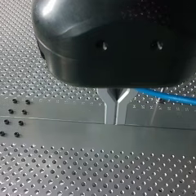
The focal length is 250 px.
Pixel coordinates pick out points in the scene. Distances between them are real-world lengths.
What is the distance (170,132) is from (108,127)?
0.13m

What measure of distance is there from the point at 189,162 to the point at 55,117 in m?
0.29

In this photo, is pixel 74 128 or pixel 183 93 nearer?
pixel 74 128

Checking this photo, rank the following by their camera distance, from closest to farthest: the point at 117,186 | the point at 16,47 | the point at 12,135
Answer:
the point at 117,186 → the point at 12,135 → the point at 16,47

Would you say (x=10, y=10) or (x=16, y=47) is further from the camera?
(x=10, y=10)

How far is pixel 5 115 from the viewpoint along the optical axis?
21.55 inches

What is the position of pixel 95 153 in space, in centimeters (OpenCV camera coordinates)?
(-0.4, 11.0, 49.0)

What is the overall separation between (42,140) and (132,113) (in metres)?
0.21

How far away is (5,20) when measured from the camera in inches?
31.53

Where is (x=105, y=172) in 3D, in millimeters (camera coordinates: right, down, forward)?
(15, 141, 463)

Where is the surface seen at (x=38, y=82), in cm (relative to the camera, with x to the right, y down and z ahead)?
(-15.0, -4.0, 62.0)

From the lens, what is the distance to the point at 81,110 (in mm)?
563

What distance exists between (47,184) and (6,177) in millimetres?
79

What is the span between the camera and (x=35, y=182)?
0.45 meters

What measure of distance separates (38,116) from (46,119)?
0.064 feet

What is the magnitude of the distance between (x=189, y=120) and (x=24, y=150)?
359 mm

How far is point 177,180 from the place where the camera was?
455 mm

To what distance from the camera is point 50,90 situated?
0.60 m

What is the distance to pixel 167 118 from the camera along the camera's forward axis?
1.815 ft

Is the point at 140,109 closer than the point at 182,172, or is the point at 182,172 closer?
the point at 182,172

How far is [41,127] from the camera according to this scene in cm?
52.9

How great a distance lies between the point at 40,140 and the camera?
50.5cm

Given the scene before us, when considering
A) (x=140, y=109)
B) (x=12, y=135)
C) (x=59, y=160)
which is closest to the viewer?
(x=59, y=160)
